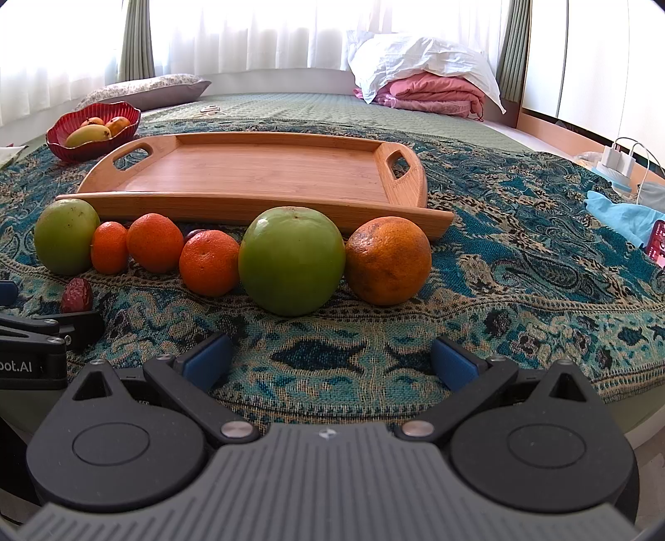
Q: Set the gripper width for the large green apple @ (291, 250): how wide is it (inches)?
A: about 2in
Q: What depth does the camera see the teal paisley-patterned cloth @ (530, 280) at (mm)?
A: about 198mm
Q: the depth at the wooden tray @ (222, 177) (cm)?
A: about 31cm
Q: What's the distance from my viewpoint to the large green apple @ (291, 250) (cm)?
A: about 14cm
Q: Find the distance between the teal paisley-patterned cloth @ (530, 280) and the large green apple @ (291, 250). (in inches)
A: about 7in
